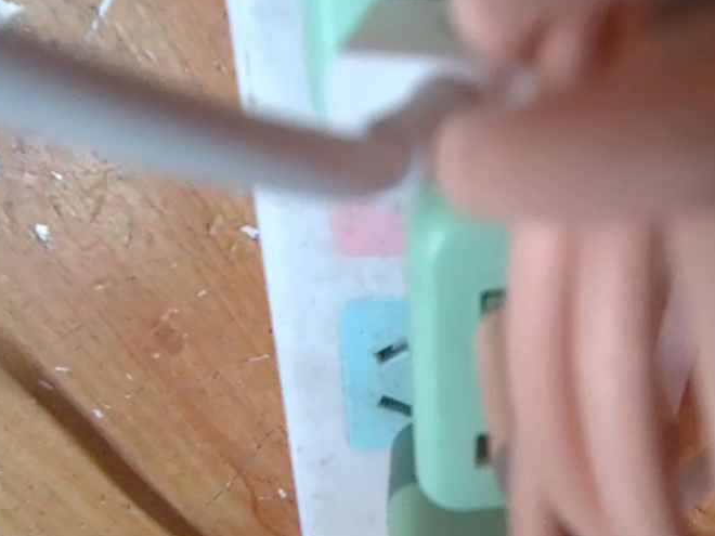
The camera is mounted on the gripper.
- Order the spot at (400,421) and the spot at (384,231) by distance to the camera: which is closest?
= spot at (384,231)
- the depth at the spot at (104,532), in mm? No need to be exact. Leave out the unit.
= 208
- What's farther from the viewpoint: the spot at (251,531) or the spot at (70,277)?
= spot at (251,531)
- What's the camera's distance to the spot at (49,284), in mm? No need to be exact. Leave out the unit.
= 167
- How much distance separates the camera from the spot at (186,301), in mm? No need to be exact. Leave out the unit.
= 167
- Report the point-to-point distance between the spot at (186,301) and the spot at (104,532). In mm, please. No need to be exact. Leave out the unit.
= 77
